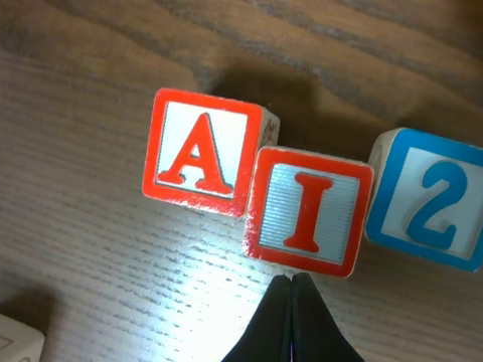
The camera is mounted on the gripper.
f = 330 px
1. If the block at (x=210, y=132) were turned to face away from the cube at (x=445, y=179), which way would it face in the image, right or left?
Left.
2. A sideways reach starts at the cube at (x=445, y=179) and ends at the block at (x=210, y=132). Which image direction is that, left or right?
Left.
